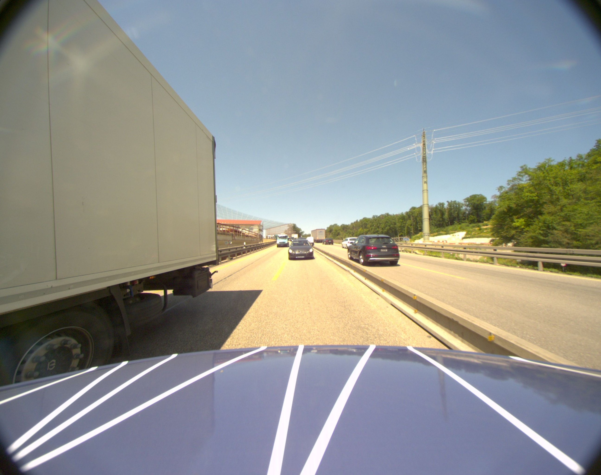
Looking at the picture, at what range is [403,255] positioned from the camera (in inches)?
355

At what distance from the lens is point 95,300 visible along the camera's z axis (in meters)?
2.04

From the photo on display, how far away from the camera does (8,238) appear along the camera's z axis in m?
1.45

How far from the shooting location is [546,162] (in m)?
46.1

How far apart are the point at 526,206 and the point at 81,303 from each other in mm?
68690

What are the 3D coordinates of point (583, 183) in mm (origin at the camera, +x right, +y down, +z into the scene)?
(54129, -10784, 40474)

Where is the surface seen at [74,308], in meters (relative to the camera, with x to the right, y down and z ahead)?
(-1.96, 0.59, 1.82)

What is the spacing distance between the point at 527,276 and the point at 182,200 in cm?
1156

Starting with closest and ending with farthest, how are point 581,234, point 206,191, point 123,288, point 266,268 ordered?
point 123,288, point 206,191, point 266,268, point 581,234

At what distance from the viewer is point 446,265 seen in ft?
36.8

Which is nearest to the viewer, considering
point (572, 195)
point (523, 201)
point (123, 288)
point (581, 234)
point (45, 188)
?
point (45, 188)

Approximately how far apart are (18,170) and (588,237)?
171ft

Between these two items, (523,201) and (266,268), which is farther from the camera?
(523,201)

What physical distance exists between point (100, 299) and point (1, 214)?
1.01 meters

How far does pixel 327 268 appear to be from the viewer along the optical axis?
10.9 m

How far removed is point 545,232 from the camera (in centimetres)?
3853

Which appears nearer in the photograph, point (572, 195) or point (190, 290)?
point (190, 290)

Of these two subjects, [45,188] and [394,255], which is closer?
[45,188]

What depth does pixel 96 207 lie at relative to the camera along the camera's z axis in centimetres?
209

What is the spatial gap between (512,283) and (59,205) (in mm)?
10491

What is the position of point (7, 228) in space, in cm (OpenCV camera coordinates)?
(-202, -8, 145)

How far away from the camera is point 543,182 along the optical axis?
43052mm

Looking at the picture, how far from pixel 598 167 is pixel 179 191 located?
7570cm
